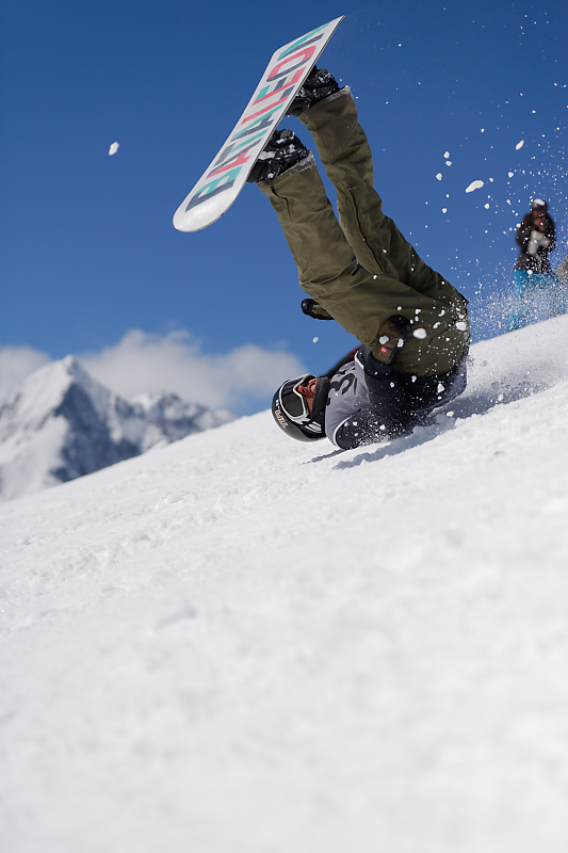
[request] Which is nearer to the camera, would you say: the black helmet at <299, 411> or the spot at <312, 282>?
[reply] The spot at <312, 282> is closer.
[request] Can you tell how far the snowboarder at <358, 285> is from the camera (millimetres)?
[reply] Roughly 2427 mm from the viewpoint.
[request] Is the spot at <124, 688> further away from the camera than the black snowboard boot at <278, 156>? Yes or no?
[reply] no
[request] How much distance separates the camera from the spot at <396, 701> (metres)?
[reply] Roughly 1.131 m from the viewpoint.
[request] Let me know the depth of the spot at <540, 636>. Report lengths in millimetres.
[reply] Close to 1145 mm.
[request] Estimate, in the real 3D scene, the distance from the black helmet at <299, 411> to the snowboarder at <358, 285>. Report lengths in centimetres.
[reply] 69.2 cm or so.
